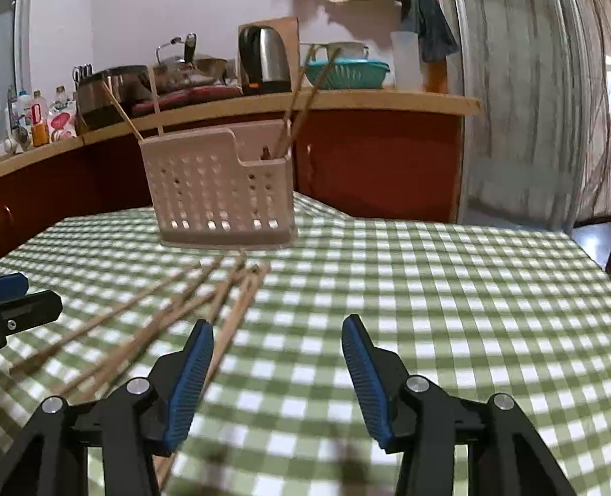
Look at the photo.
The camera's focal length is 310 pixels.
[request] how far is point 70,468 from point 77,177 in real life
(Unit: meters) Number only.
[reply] 1.050
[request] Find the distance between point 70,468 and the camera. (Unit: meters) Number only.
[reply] 0.042
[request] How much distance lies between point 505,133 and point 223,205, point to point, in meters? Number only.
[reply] 1.450
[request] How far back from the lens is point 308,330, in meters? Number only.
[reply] 0.237
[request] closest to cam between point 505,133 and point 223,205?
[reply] point 223,205
